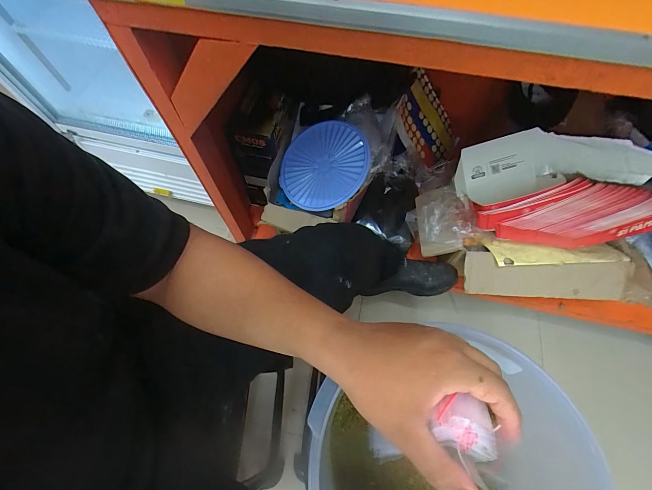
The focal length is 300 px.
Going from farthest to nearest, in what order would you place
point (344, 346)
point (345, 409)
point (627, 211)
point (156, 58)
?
point (627, 211) → point (156, 58) → point (345, 409) → point (344, 346)

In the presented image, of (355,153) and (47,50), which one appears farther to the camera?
(47,50)

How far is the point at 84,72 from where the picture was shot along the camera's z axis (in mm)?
915

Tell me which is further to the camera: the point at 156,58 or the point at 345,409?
the point at 156,58

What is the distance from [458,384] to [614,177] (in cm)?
89.1

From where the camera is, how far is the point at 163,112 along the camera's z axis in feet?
1.66

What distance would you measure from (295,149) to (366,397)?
0.73m

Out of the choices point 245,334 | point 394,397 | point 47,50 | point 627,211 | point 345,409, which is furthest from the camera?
point 47,50

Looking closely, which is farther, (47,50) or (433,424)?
(47,50)

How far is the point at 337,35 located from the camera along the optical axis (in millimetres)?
327

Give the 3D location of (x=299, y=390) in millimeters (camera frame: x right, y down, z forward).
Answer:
(-84, 465, 947)

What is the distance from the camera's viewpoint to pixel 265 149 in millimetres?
753

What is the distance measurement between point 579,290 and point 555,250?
123 millimetres

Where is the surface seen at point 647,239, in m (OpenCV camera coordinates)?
(0.913, -0.017, 0.842)

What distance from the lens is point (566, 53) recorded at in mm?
286

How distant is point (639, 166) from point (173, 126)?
3.562 ft

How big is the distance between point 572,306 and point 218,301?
3.230 ft

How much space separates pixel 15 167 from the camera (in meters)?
0.20

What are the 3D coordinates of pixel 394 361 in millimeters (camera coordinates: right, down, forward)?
(50, 85, 216)

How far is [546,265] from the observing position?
2.377ft

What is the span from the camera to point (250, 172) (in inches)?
33.88

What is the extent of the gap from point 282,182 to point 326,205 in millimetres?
161

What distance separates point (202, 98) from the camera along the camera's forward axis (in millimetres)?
471
